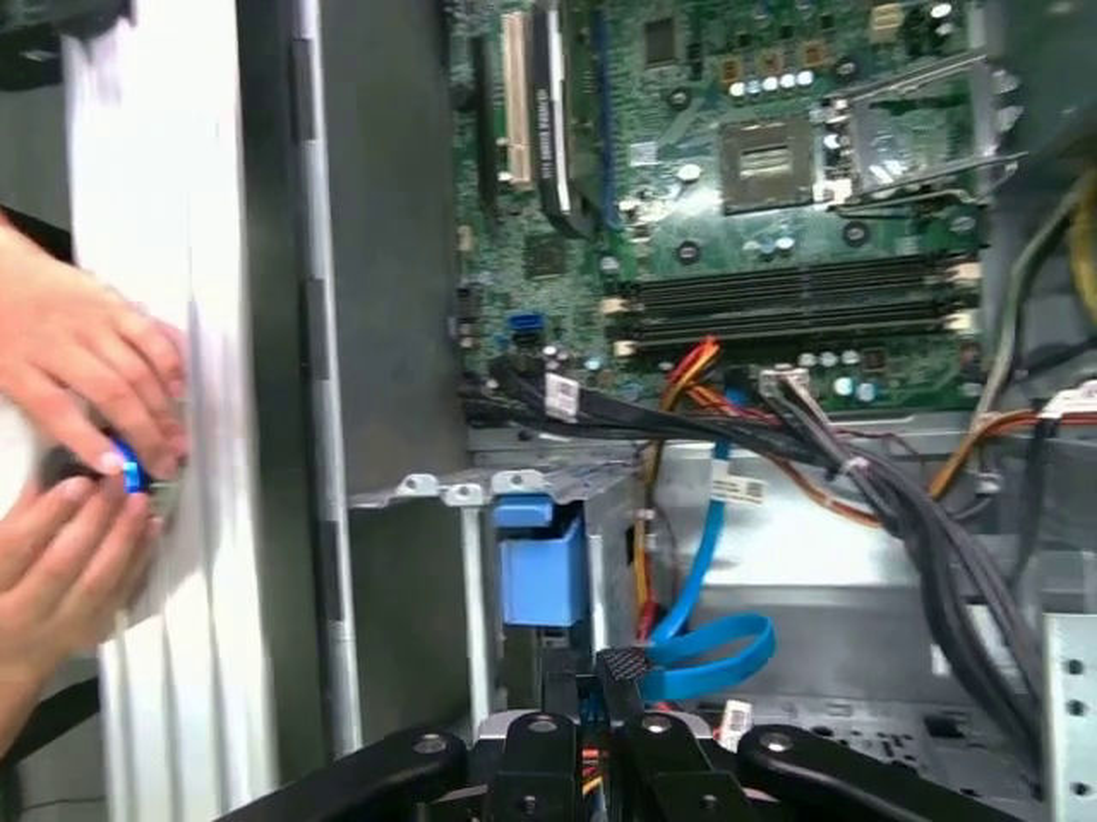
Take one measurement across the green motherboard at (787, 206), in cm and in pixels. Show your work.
True size ~ 24.3 cm
Edges: (458, 206), (976, 206)
Size in pixels = 976 - 458 = 518 px
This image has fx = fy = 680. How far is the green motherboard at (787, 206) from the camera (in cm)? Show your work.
Distance from the camera = focal length * true size / size in pixels = 680 * 24.3 / 518 = 31.9 cm
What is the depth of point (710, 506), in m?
0.292
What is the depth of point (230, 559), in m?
0.434
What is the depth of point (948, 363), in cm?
29.6
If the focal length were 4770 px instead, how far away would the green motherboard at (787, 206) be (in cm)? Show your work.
Distance from the camera = focal length * true size / size in pixels = 4770 * 24.3 / 518 = 223.8 cm
